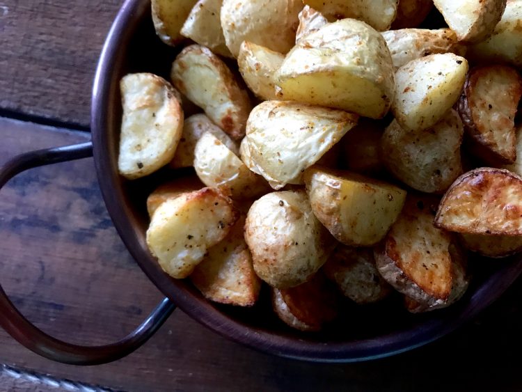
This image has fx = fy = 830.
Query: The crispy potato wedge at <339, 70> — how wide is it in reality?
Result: 0.035 meters
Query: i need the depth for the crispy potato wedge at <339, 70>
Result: 0.325 meters
